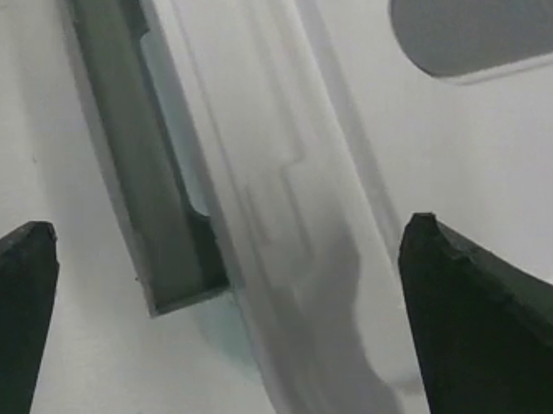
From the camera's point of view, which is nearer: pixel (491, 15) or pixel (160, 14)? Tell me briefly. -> Pixel (160, 14) is closer to the camera.
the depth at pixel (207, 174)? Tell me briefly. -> 0.17m from the camera.
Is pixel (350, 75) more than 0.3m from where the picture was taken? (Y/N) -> N.
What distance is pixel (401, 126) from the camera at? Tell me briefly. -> Around 0.19m.
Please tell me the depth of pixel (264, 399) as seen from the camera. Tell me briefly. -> Roughly 0.32m.
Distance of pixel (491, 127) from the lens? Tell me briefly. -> 0.20m.
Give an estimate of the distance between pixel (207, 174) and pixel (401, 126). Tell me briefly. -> Estimated: 0.06m.
